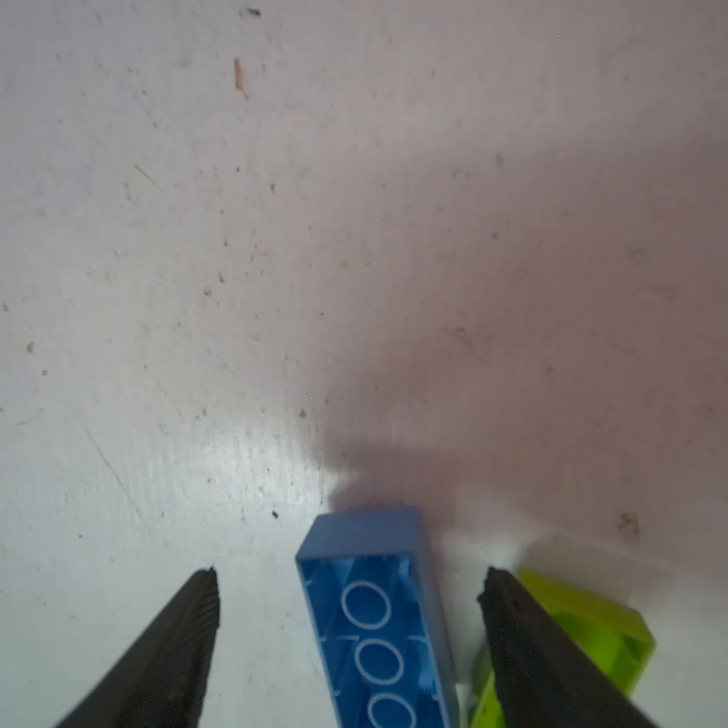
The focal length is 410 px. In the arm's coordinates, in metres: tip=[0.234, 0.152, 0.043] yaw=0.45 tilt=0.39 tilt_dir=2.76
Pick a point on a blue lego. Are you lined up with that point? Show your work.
Blue lego: at (362, 558)
Going straight down, the gripper lands at: (353, 558)
Offset right in the image: about 0.002 m
Offset up in the image: about -0.001 m
Image right, in the arm's axes = (cos(yaw), sin(yaw)) = (cos(0.45), sin(0.45)) = (0.900, 0.435)
Image up, in the arm's axes = (-sin(yaw), cos(yaw)) = (-0.435, 0.900)
Move = offset right * image right + offset up * image up = 0.002 * (0.900, 0.435) + (-0.001) * (-0.435, 0.900) = (0.002, 0.000) m
Goal = tip + move = (0.234, 0.152) + (0.002, 0.000) = (0.236, 0.152) m
Distance to move = sqrt(0.002^2 + 0.000^2) = 0.002 m
Lined up (within 0.02 m)? 0.002 < 0.02, so yes
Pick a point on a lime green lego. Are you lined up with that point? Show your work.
Lime green lego: at (602, 625)
Going straight down, the gripper lands at: (353, 558)
Offset right in the image: about 0.061 m
Offset up in the image: about -0.012 m
Image right, in the arm's axes = (cos(yaw), sin(yaw)) = (cos(0.45), sin(0.45)) = (0.900, 0.435)
Image up, in the arm's axes = (-sin(yaw), cos(yaw)) = (-0.435, 0.900)
Move = offset right * image right + offset up * image up = 0.061 * (0.900, 0.435) + (-0.012) * (-0.435, 0.900) = (0.060, 0.016) m
Goal = tip + move = (0.234, 0.152) + (0.060, 0.016) = (0.294, 0.168) m
Distance to move = sqrt(0.060^2 + 0.016^2) = 0.062 m
Lined up (within 0.02 m)? 0.062 >= 0.02, so no
